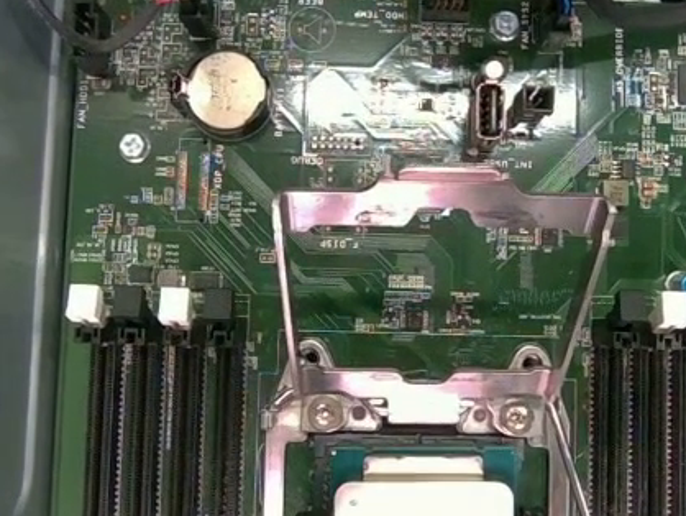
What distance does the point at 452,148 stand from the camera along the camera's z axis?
168 millimetres

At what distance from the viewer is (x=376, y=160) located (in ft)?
0.551

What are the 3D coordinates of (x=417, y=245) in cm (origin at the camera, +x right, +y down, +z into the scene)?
(1.9, -0.3, 16.6)

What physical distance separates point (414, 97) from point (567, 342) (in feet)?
0.242

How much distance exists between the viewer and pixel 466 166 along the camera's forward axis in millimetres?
168

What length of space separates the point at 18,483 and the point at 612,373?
5.69 inches

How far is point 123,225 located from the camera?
16.9 centimetres

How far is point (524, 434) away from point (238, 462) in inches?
2.76

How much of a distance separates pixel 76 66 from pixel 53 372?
0.078 metres

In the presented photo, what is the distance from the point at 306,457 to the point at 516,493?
5.1cm

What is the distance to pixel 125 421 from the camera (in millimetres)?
162

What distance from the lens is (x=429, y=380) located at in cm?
16.0

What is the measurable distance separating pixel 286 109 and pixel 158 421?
8.4 centimetres

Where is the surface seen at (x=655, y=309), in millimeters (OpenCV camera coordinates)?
(73, 12, 147)

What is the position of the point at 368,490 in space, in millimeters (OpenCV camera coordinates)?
(6, 54, 150)

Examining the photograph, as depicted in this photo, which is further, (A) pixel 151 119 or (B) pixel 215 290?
(A) pixel 151 119

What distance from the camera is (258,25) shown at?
0.172 m

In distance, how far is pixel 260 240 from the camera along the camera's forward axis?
0.167 m

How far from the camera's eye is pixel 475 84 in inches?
6.56
